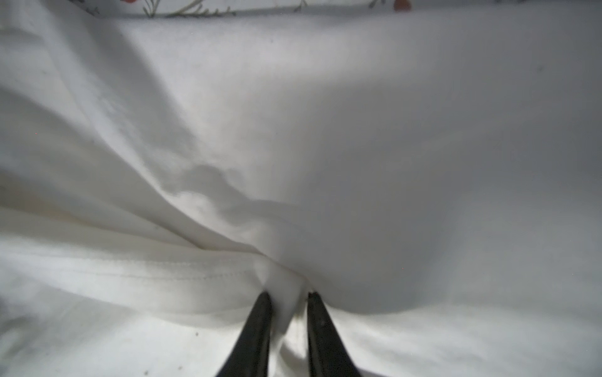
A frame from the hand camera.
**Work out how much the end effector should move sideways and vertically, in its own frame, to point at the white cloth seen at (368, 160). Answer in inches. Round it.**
right 1; up 2

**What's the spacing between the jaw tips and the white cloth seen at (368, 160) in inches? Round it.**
3

